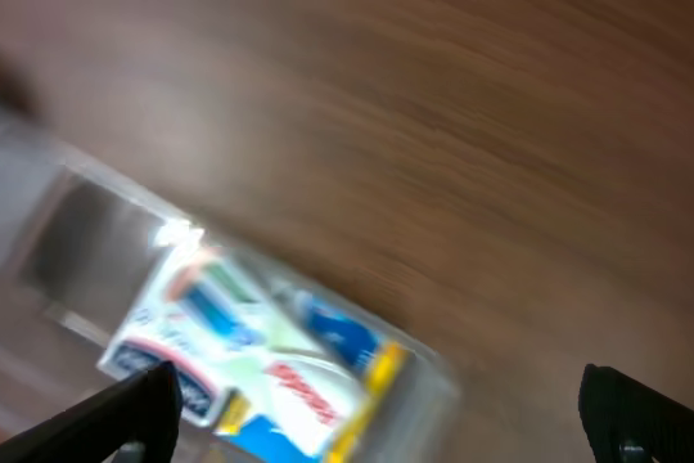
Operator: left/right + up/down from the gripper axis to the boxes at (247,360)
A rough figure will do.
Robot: Move 8 centimeters to the left and 9 centimeters down.
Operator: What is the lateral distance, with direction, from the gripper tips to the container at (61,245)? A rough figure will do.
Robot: It comes to 25 centimeters to the left.
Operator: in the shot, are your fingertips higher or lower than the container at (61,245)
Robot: The fingertips are lower in the shot.
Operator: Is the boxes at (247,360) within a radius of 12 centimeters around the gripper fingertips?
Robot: No.
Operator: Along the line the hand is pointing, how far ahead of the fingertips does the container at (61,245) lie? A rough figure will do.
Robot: 20 centimeters forward.
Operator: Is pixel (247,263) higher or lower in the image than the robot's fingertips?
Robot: Pixel (247,263) is higher in the image.
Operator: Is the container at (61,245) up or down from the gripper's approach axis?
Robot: You'd move down.
